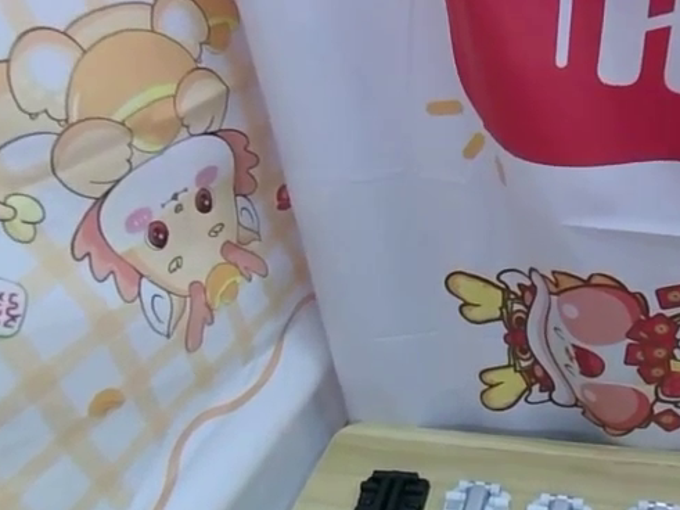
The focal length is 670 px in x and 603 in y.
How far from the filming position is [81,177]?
1.770 feet

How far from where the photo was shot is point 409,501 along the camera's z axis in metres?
0.677

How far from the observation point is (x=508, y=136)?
21.69 inches

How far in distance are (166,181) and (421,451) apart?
1.364 feet

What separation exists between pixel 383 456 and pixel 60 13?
1.767 ft

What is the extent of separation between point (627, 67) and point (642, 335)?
27.8 centimetres

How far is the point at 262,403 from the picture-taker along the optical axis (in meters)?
0.726

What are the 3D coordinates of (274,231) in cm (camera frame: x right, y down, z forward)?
(-6.4, -2.5, 76.3)

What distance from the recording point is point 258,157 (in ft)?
2.348

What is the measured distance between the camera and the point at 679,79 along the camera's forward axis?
456mm

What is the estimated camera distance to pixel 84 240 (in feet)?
1.804

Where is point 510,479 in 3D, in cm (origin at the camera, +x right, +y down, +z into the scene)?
(18.0, 27.1, 68.6)

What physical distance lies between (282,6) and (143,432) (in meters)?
0.401

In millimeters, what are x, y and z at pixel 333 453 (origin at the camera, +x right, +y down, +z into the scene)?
(-7, 255, 780)

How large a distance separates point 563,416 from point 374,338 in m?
0.244

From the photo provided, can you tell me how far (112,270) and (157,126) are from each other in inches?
5.19

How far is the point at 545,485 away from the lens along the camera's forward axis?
0.665 m

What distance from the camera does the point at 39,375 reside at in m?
0.502
